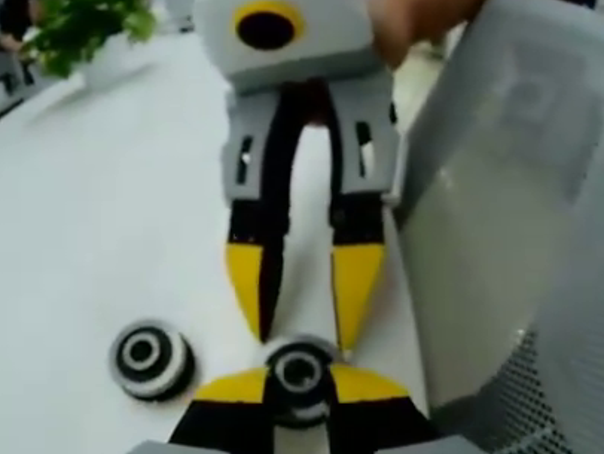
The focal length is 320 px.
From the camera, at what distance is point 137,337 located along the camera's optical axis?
5.28 inches

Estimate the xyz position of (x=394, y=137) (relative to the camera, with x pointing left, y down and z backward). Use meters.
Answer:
(-0.041, -0.039, -0.130)

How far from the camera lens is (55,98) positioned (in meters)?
0.68

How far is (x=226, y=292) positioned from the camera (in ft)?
0.59

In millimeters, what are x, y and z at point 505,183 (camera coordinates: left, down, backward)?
(-131, -27, -173)

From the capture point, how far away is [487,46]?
0.18 meters

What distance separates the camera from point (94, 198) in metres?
0.26

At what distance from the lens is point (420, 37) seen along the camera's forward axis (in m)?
0.20

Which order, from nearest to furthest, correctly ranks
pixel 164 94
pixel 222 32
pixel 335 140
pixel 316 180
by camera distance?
pixel 222 32 < pixel 335 140 < pixel 316 180 < pixel 164 94

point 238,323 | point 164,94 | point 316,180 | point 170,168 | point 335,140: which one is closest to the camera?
point 335,140

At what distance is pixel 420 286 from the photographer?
0.22 meters

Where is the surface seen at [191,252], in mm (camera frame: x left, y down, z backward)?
(75, 17, -206)

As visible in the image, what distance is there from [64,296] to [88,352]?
56 millimetres

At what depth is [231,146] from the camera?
15.9 cm

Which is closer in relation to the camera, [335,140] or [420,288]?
[335,140]

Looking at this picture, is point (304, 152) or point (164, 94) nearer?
point (304, 152)

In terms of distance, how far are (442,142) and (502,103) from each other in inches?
2.46

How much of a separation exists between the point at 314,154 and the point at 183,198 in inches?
5.05

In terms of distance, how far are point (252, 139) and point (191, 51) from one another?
92.6 cm

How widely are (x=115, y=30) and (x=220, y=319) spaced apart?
75.7cm

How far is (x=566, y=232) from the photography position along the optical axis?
0.416ft

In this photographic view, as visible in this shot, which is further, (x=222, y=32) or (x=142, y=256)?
(x=142, y=256)

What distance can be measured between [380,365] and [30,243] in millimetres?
304
